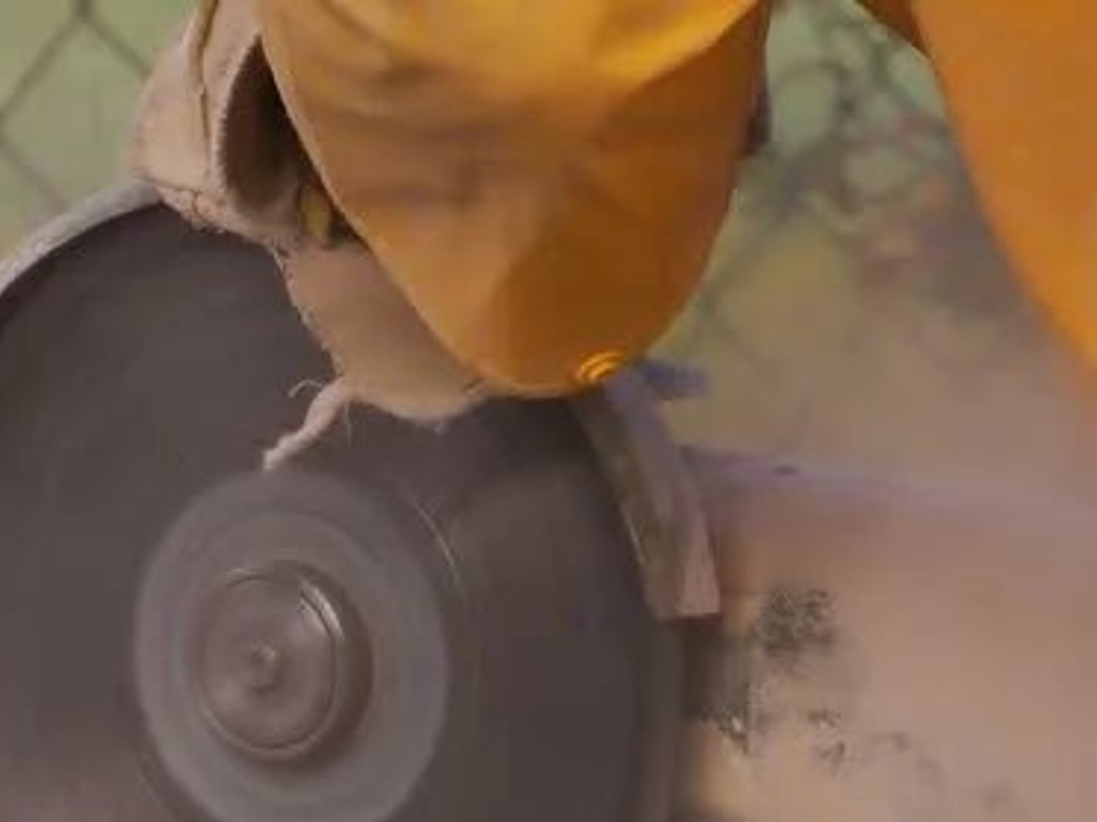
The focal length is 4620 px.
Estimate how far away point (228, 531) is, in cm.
146.3
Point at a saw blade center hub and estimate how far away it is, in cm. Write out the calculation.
Location: (278, 664)
Endpoints: (263, 570), (296, 761)
Span in the image = √((296 - 263)² + (761 - 570)²) = 194 px
Actual span ≈ 6.1 cm
Depth = focal length × actual span / span in the image = 4620 × 6.1 / 194 = 145.3 cm
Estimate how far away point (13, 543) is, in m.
1.499
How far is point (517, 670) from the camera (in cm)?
141.3
